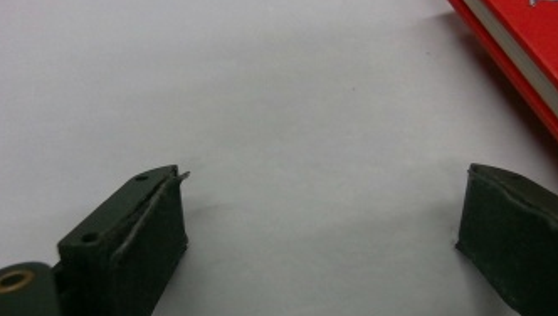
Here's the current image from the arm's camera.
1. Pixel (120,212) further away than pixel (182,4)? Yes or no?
No
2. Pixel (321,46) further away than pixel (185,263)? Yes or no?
Yes
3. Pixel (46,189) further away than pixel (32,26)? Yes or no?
No
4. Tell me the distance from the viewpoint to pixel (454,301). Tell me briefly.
9.3 centimetres from the camera.
